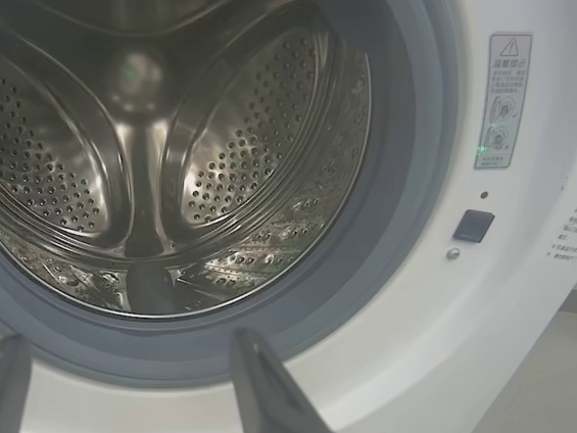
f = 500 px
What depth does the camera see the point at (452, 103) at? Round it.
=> 33 cm.
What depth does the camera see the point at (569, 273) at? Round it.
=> 40 cm.
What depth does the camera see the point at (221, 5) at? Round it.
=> 57 cm.
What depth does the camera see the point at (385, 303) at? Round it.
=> 39 cm.
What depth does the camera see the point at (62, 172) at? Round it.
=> 57 cm.
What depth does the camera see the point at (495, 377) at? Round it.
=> 44 cm.
